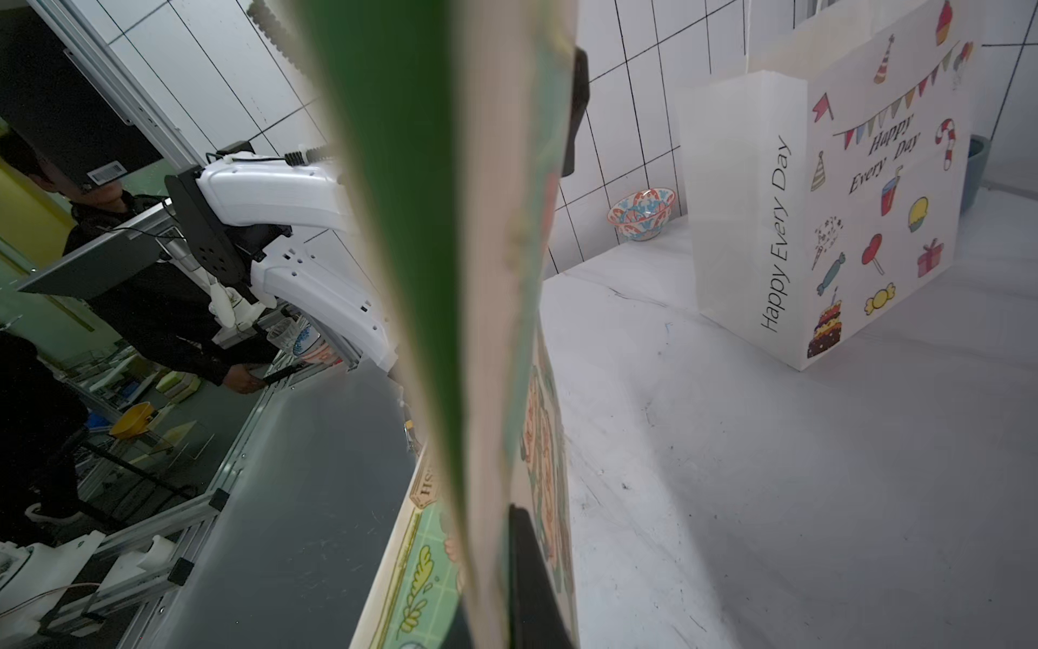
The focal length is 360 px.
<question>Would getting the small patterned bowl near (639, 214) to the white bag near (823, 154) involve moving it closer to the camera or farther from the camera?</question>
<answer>Closer</answer>
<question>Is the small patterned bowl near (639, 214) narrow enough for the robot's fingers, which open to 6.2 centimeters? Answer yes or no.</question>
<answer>No</answer>
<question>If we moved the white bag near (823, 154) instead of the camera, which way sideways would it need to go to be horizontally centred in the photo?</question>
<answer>Left</answer>
